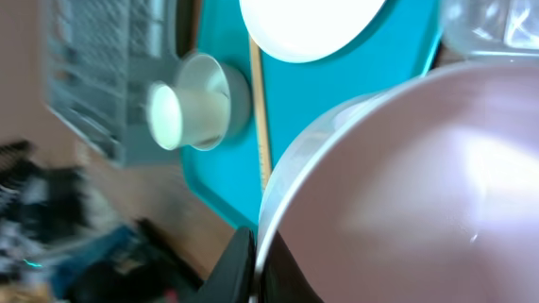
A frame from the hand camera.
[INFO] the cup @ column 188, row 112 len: 4 inches.
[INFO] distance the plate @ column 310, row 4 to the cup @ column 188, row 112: 7 inches.
